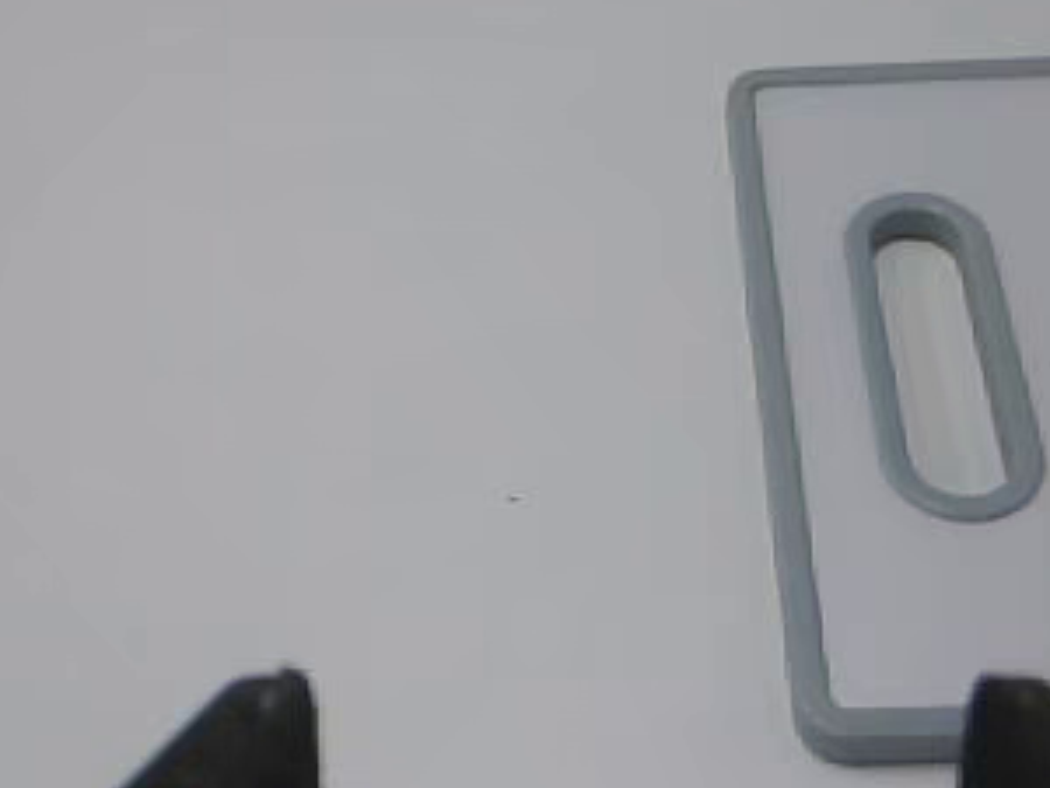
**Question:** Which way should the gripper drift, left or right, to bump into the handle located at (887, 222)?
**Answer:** right

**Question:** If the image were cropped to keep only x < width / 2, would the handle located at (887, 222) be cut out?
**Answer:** yes

